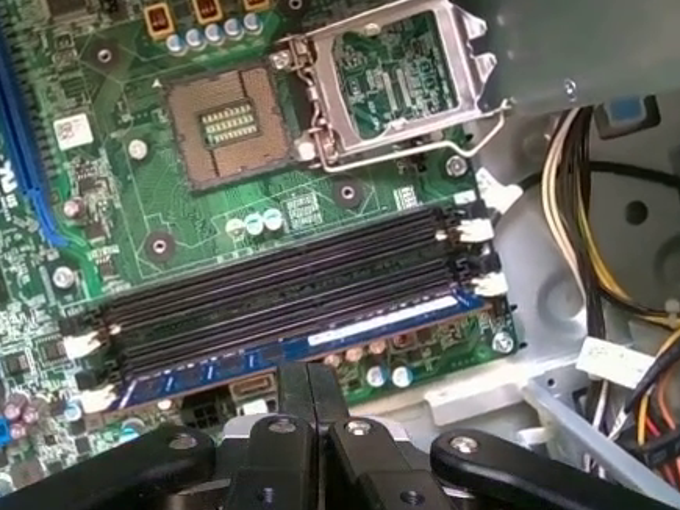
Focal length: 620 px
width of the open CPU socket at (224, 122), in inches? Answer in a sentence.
The real width of the open CPU socket at (224, 122) is roughly 1.6 inches.
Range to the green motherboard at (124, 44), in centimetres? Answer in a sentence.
The green motherboard at (124, 44) sits 23.4 centimetres from the camera.
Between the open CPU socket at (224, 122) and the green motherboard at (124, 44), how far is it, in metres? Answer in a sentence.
In the real scene, the green motherboard at (124, 44) and the open CPU socket at (224, 122) are separated by 0.048 metres, point to point.
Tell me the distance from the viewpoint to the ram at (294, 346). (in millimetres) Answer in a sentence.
From the lens, the ram at (294, 346) is about 220 millimetres away.
